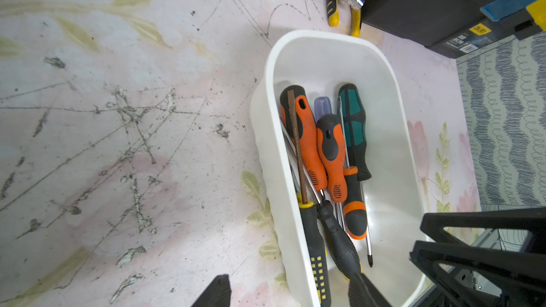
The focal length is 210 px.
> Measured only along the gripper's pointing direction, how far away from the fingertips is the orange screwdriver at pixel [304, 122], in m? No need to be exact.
Close to 0.13 meters.
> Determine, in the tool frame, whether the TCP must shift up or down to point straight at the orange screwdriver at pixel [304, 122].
It's up.
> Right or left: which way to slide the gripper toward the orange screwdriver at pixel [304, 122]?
Going by the photo, right.
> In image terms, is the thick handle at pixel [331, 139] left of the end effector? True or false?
false
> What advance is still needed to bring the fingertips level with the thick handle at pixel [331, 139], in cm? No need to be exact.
Something like 13 centimeters.
